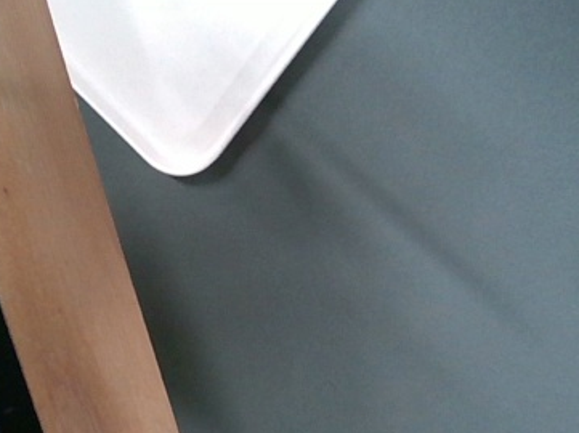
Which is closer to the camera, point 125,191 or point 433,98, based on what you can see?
point 433,98

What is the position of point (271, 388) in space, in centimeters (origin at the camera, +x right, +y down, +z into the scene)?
(-1.2, 11.3, 39.8)

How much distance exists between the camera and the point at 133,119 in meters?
0.388

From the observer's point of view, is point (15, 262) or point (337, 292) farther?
point (337, 292)

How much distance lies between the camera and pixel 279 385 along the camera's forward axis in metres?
0.396

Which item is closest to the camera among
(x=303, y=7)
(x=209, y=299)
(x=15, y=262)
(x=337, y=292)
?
(x=15, y=262)

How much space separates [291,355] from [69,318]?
22.4 cm

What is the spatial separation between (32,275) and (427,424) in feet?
0.895

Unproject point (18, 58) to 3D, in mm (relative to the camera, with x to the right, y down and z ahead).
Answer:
(-86, -50, 191)

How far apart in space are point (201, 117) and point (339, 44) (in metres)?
0.091

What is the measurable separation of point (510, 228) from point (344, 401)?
0.144 m

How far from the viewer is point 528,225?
1.086 feet

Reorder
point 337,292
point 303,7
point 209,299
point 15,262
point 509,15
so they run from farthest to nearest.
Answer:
point 209,299 → point 337,292 → point 303,7 → point 509,15 → point 15,262

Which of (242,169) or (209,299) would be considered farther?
(209,299)

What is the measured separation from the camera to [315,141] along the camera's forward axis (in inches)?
14.09

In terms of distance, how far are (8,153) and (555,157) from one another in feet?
0.843

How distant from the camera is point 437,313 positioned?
355 mm

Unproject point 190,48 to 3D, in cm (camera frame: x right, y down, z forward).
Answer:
(-5.9, -9.8, 36.8)

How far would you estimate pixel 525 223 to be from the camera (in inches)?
13.04

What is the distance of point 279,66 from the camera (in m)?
0.353

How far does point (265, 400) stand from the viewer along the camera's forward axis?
402mm

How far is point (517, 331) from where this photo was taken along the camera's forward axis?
0.343 m

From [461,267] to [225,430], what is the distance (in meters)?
0.196
